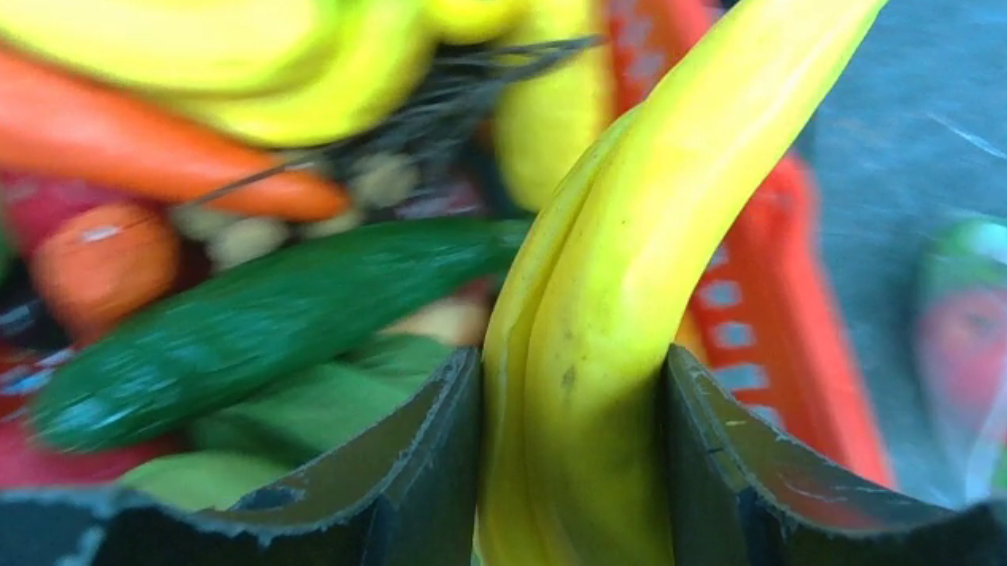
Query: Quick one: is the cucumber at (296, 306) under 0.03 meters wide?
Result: no
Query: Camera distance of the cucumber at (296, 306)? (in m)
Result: 0.24
